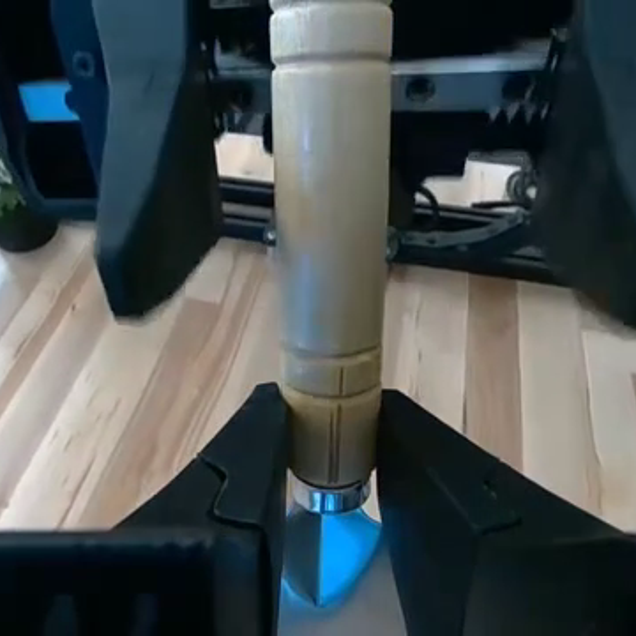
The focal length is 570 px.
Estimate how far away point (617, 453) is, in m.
0.422
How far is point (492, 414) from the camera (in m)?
0.446
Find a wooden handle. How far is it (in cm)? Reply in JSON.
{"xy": [331, 34], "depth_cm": 7.3}
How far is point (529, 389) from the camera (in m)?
0.460
